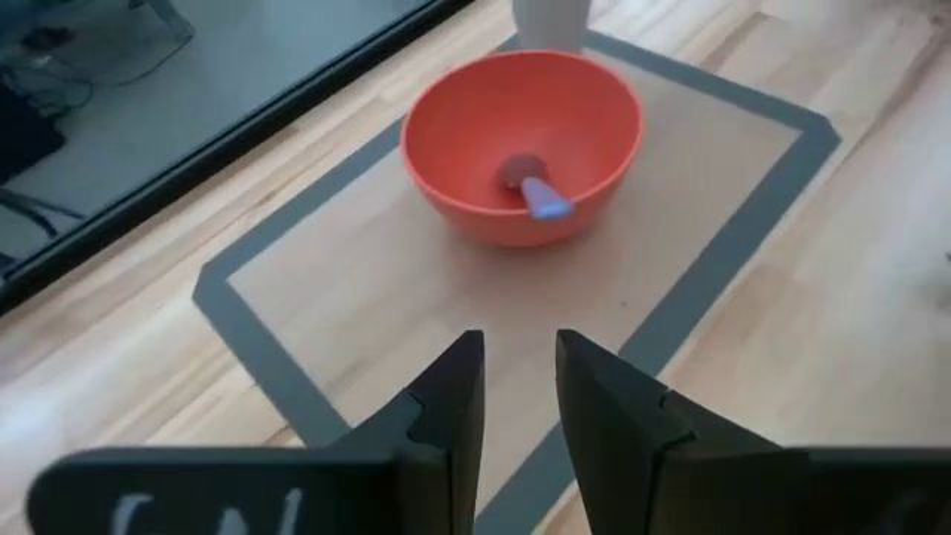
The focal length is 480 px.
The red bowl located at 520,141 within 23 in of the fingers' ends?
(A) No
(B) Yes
B
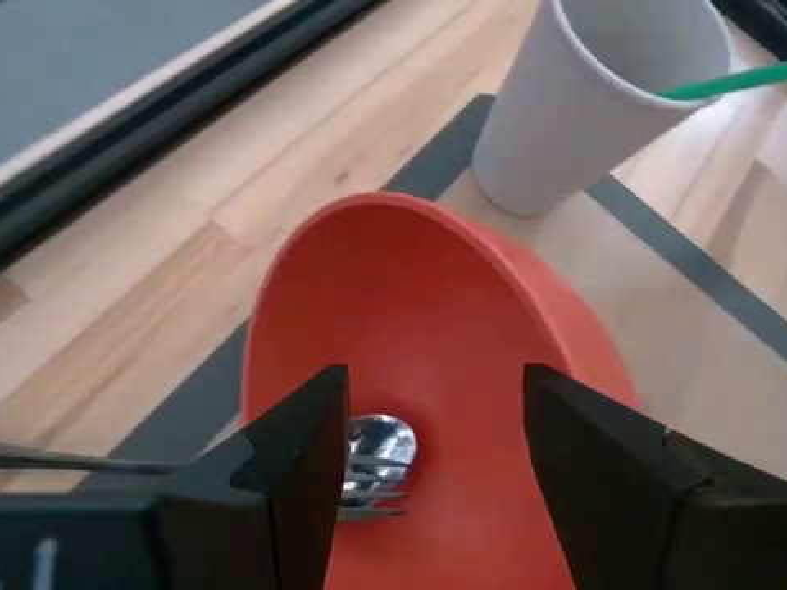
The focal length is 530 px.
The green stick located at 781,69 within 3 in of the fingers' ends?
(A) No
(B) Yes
A
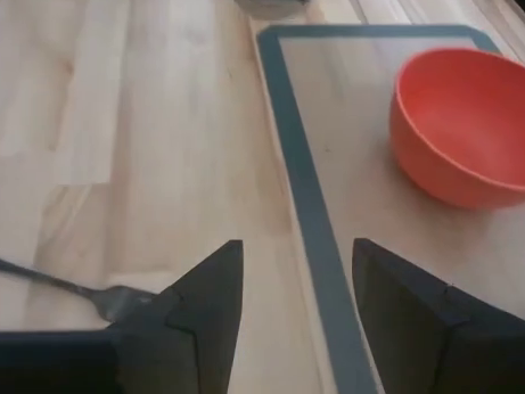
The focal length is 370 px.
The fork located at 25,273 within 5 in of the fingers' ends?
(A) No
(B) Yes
A
